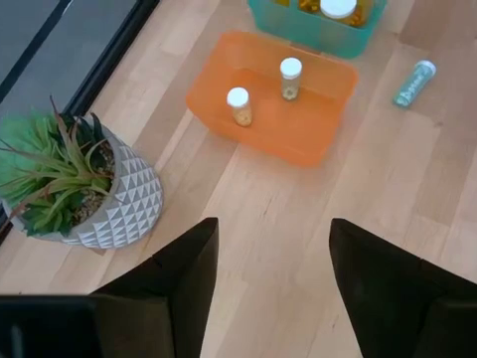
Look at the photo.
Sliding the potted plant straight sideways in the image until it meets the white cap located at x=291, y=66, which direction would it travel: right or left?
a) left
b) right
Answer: b)
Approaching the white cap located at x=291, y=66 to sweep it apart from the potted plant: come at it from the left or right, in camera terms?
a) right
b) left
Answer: b)
